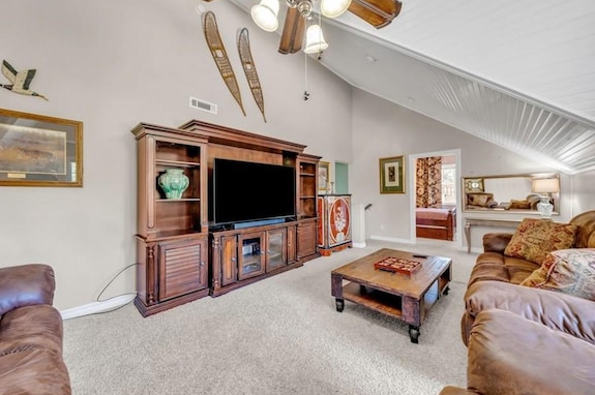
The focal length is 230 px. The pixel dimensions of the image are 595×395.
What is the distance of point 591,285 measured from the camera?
1073 millimetres

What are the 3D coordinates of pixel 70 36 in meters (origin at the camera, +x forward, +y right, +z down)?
(2.21, -2.16, -1.54)

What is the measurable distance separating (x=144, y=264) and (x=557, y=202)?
592 cm

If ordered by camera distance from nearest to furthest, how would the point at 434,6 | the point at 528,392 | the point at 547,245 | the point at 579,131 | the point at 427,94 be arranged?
the point at 528,392
the point at 434,6
the point at 579,131
the point at 547,245
the point at 427,94

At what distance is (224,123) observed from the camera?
341cm

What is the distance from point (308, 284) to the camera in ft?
9.61

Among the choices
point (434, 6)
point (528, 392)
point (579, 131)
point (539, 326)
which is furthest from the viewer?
point (579, 131)

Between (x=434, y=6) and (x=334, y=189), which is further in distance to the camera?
(x=334, y=189)

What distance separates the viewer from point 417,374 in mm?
1499

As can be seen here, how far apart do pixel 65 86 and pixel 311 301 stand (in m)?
3.18

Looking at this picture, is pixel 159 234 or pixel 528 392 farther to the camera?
pixel 159 234

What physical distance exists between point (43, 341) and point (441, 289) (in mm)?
3007

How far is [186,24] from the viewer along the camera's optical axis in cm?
299

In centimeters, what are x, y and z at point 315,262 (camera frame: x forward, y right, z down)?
(390, 29, 107)

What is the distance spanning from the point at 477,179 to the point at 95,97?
5864 millimetres

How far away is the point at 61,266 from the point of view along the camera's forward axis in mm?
2192

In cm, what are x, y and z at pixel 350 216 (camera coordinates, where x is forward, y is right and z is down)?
(491, 110, 40)

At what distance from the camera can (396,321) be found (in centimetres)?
209

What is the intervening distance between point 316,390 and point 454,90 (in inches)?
109

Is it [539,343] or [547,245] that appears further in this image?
[547,245]

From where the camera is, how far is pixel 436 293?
239 cm

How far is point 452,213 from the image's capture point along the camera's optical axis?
572cm

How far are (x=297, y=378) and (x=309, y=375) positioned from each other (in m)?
0.08
